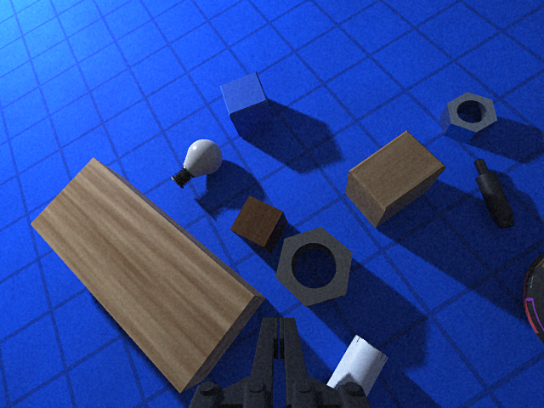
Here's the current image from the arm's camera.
Input: what is distance of the plug seen at x=494, y=195 to the camera
Report lengths in cm.
Output: 16.9cm
Input: Of the nut seen at x=306, y=245 and the battery seen at x=359, y=365, which has the smaller depth?
Output: the battery
Input: Can you tell if the surface at x=263, y=23 is closer to the camera than the bulb seen at x=199, y=161? (yes/no)
Output: no
